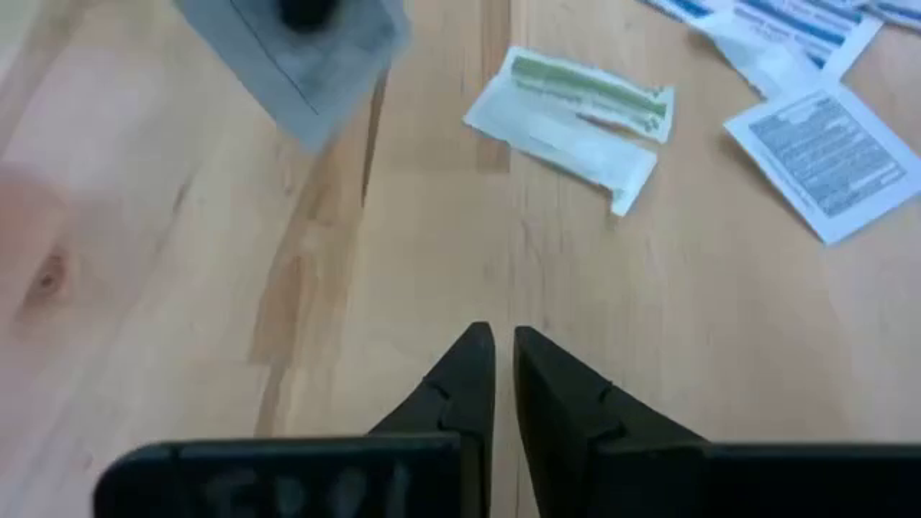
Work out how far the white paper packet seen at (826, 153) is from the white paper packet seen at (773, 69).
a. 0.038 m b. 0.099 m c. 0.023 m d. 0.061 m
a.
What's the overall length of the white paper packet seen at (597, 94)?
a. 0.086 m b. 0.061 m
b.
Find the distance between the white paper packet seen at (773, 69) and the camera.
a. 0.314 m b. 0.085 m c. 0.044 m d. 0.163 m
d.
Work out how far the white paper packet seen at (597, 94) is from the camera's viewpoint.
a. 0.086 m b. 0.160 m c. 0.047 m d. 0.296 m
b.
